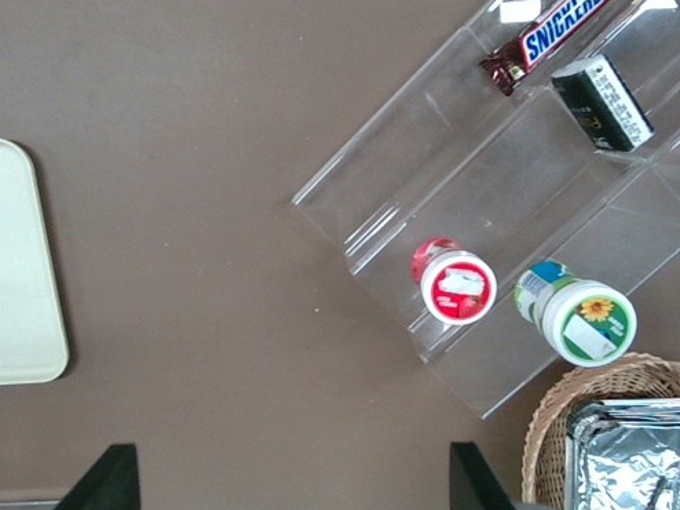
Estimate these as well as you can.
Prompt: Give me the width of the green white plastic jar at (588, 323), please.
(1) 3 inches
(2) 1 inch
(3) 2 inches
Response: (3)

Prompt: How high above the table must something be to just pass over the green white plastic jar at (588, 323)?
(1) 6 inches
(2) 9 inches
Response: (2)

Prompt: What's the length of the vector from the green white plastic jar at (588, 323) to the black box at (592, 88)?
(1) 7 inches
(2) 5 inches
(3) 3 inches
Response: (1)

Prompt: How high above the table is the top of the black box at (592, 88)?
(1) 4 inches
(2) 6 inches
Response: (2)

